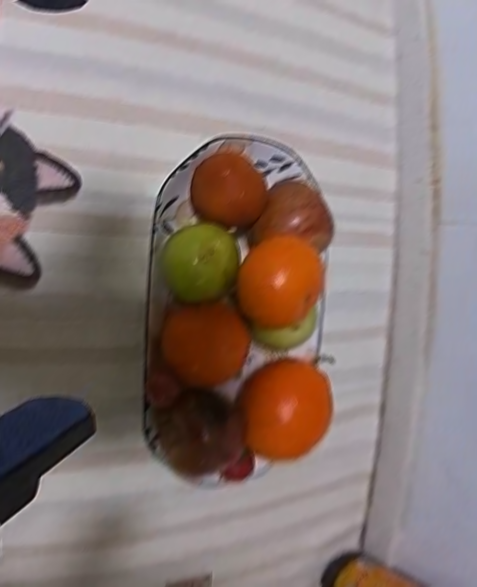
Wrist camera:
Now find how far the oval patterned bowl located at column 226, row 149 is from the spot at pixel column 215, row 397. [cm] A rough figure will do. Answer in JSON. {"estimate_cm": 18}
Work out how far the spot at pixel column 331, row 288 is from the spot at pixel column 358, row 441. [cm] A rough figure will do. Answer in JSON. {"estimate_cm": 18}
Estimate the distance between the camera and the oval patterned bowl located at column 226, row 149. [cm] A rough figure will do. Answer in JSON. {"estimate_cm": 36}
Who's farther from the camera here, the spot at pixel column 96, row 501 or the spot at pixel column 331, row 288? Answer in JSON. {"estimate": "spot at pixel column 331, row 288"}
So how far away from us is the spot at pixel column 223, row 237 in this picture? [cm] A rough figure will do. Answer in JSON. {"estimate_cm": 33}
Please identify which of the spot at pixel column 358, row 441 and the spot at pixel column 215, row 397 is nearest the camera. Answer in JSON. {"estimate": "spot at pixel column 215, row 397"}
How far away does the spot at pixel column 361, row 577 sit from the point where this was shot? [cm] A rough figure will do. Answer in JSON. {"estimate_cm": 49}
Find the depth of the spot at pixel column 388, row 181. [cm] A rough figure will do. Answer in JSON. {"estimate_cm": 49}
